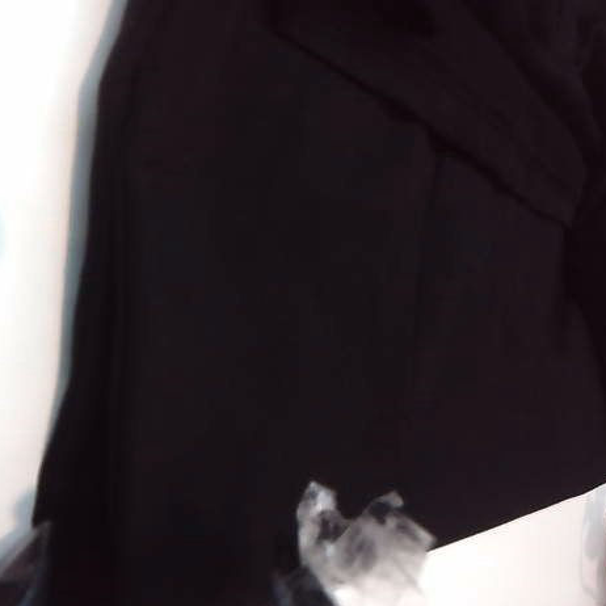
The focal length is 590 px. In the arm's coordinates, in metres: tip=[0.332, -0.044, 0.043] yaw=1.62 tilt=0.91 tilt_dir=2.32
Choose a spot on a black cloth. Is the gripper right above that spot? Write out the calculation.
Black cloth: at (352, 285)
Where the gripper would land: (92, 525)
Offset right in the picture ~ 0.081 m
Offset up in the picture ~ 0.049 m
Picture right, in the arm's axes = (cos(yaw), sin(yaw)) = (cos(1.62), sin(1.62)) = (-0.049, 0.999)
Picture up, in the arm's axes = (-sin(yaw), cos(yaw)) = (-0.999, -0.049)
Move = offset right * picture right + offset up * picture up = 0.081 * (-0.049, 0.999) + 0.049 * (-0.999, -0.049) = (-0.053, 0.079) m
Goal = tip + move = (0.332, -0.044) + (-0.053, 0.079) = (0.279, 0.035) m
Distance to move = sqrt((-0.053)**2 + 0.079**2) = 0.095 m
Lined up (within 0.02 m)? 0.095 >= 0.02, so no
